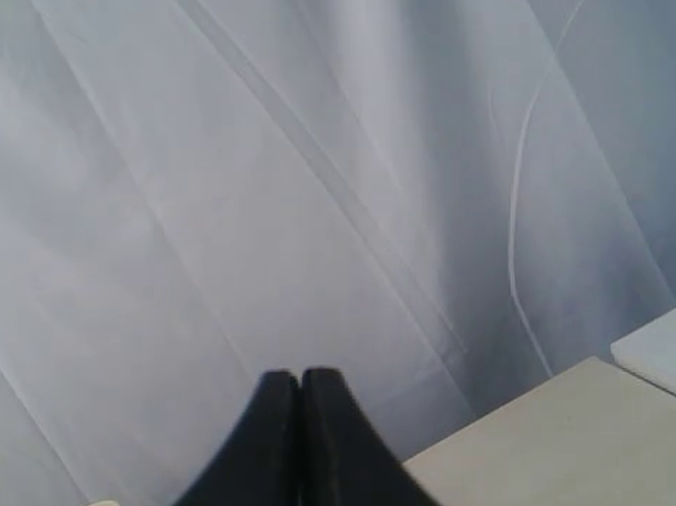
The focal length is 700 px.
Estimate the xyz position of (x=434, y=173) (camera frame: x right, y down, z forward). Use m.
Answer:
(0.119, -0.099, 0.876)

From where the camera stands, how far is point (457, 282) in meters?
0.91

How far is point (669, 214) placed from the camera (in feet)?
3.10

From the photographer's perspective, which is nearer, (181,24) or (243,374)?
(181,24)

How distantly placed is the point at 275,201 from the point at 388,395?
29.4 centimetres

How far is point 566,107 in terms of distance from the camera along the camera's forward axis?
2.915ft

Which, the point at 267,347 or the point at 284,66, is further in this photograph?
the point at 267,347

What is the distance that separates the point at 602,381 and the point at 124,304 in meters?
0.55

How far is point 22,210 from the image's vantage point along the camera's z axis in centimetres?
80.4

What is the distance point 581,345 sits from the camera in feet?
3.15

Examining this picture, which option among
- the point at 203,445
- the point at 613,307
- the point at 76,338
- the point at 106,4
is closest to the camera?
the point at 106,4

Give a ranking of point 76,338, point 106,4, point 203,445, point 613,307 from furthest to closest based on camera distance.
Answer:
point 613,307 → point 203,445 → point 76,338 → point 106,4

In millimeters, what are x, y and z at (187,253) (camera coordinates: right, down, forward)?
(-182, 0, 842)

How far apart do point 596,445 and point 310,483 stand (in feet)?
2.17

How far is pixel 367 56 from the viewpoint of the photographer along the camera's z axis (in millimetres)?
832

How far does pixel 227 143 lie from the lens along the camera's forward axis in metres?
0.83

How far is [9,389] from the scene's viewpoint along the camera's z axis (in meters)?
0.84

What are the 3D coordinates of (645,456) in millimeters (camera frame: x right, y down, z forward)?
(270, 179, 647)

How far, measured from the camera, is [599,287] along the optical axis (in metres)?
0.95

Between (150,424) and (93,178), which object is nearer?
(93,178)

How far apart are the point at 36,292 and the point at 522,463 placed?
0.57 metres

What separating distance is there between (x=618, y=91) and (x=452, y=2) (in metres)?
0.24

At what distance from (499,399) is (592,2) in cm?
51.4
